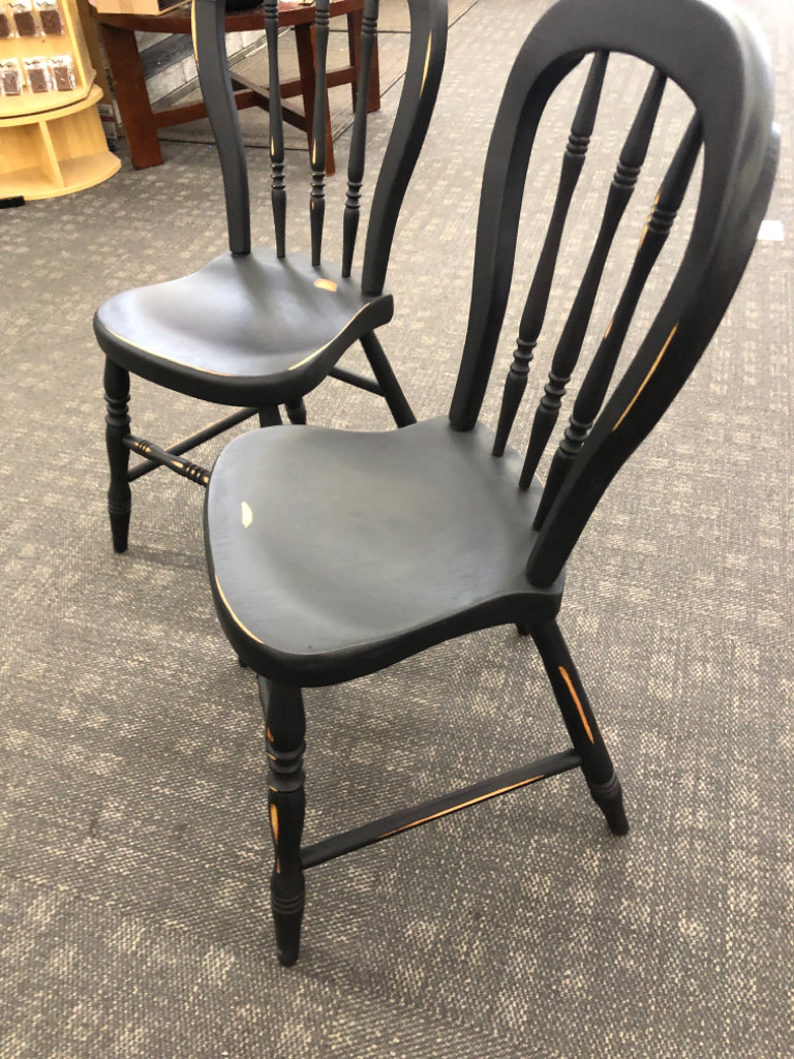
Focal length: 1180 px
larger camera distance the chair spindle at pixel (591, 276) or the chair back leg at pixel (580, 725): the chair back leg
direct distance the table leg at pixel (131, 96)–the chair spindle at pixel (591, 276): 8 ft
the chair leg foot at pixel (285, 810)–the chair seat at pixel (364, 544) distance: 1 ft
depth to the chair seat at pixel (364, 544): 5 ft
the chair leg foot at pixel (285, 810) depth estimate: 4 ft
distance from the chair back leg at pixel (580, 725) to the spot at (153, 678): 2 ft
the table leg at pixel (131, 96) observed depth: 11 ft
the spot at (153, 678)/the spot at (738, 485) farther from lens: the spot at (738, 485)
